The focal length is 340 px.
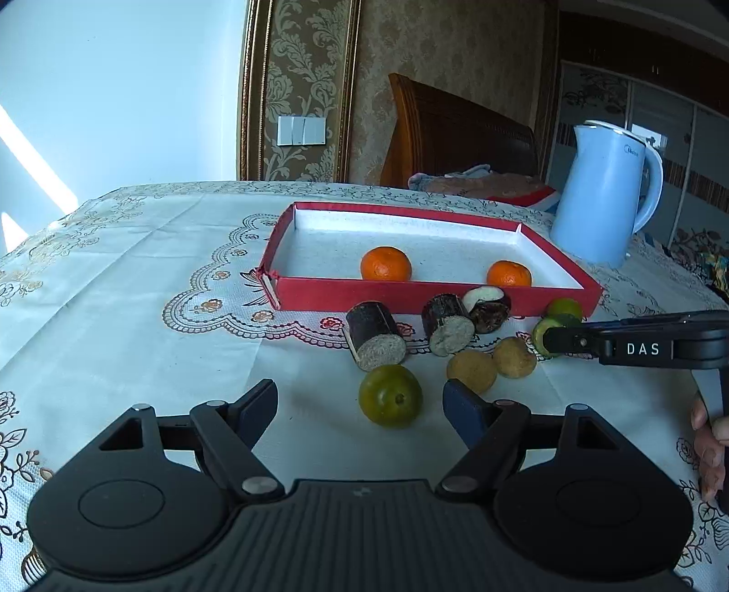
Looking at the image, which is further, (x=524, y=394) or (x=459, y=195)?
(x=459, y=195)

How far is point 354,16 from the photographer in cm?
83.8

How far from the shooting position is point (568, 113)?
2708 mm

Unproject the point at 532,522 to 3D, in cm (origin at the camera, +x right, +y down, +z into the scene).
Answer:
(3.0, 3.9, 4.5)

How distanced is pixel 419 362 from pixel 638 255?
675 millimetres

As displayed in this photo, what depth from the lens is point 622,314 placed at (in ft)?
1.037

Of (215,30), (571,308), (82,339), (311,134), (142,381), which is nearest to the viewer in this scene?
(142,381)

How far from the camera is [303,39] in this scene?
0.778 m

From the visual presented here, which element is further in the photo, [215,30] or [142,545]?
[215,30]

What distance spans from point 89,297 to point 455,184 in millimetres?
1233

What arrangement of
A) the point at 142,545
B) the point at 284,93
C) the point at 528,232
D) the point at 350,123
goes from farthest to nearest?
the point at 350,123 → the point at 284,93 → the point at 528,232 → the point at 142,545

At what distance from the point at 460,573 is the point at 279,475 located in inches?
4.88

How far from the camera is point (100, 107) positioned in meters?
0.548

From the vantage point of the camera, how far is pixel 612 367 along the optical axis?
231 mm

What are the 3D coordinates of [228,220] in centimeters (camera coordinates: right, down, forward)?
(-18.0, -11.3, 43.3)

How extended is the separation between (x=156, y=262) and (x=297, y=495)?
33.3cm

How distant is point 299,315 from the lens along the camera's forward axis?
25.9 centimetres

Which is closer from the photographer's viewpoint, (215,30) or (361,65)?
(215,30)

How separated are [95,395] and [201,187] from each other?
1.829 ft

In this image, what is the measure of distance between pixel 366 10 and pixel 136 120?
2.912ft

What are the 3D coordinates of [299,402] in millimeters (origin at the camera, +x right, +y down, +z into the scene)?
(-34, 56, 184)

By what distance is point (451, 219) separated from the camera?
16.91 inches

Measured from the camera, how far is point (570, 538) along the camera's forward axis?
0.039 metres
